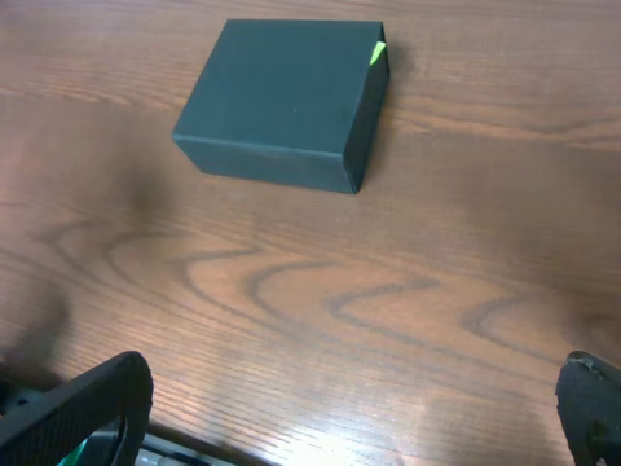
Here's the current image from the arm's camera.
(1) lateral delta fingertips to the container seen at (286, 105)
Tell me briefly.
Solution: Close to 72 millimetres to the left.
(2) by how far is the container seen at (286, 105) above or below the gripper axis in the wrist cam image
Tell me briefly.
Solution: Approximately 8 millimetres up.
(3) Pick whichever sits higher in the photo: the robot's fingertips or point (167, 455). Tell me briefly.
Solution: The robot's fingertips are higher in the photo.
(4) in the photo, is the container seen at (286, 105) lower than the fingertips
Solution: No.
